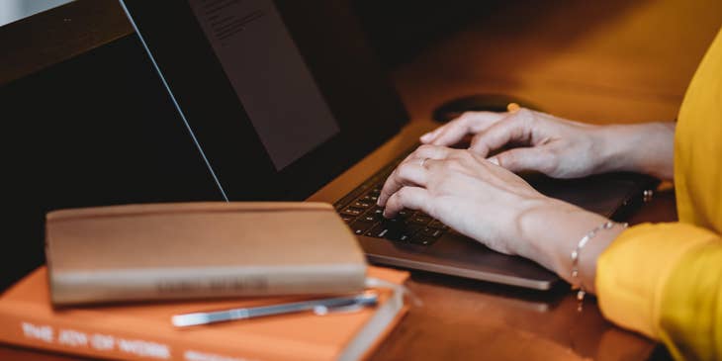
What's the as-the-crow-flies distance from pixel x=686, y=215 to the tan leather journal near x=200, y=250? 0.450 metres
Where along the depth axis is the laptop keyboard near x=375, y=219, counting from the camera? 1.134 metres
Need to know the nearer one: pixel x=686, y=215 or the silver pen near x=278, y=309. the silver pen near x=278, y=309
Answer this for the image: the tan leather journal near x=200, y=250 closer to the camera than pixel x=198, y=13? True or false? true
